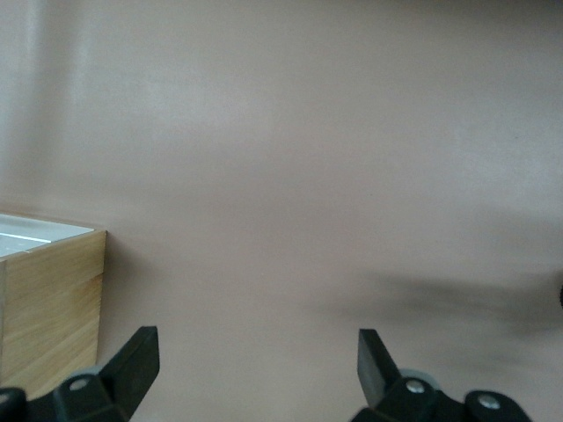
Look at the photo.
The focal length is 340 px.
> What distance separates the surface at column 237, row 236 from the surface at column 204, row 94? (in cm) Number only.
23.0
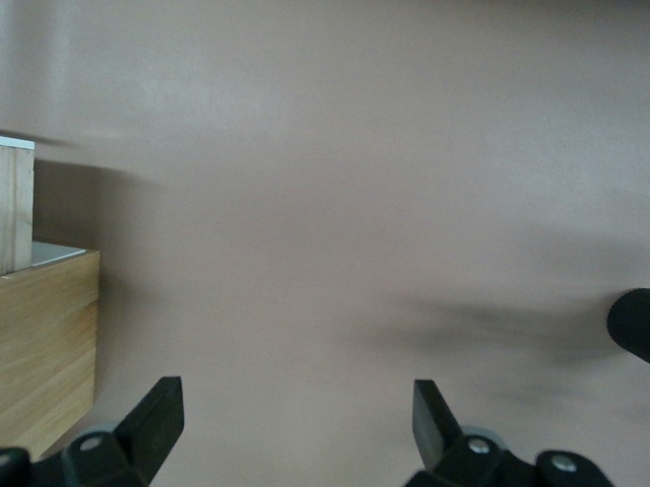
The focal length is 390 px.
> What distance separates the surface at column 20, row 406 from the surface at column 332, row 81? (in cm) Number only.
55.4
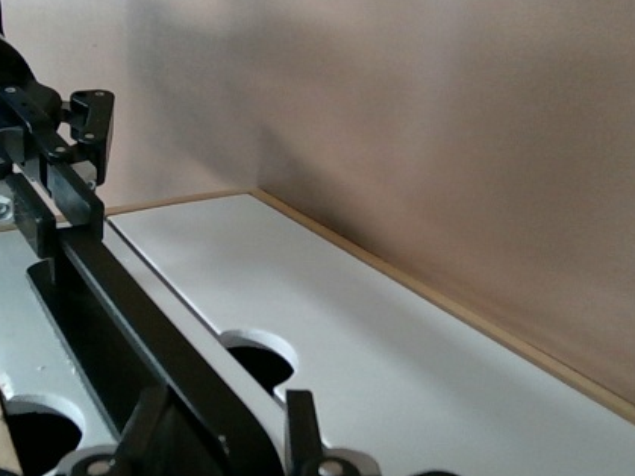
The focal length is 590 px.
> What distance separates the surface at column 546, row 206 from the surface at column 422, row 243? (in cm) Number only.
6.8
